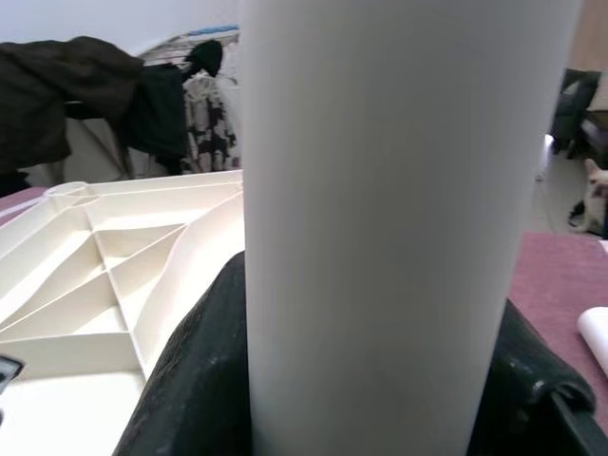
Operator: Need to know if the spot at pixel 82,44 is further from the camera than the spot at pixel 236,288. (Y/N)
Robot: Y
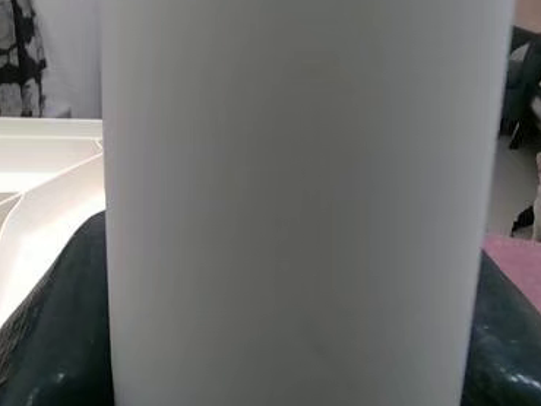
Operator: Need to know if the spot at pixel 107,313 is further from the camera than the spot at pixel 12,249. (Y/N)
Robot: N
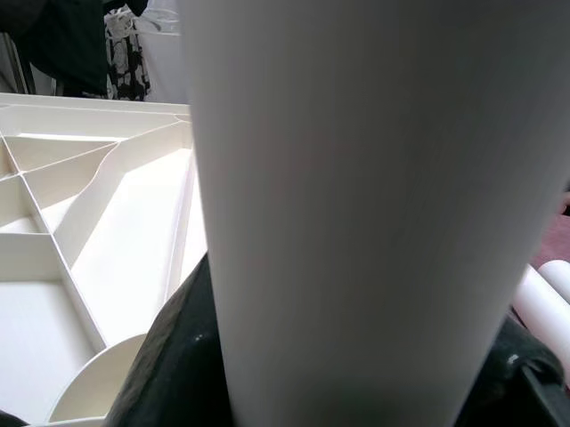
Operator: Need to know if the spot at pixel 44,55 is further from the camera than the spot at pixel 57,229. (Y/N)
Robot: Y
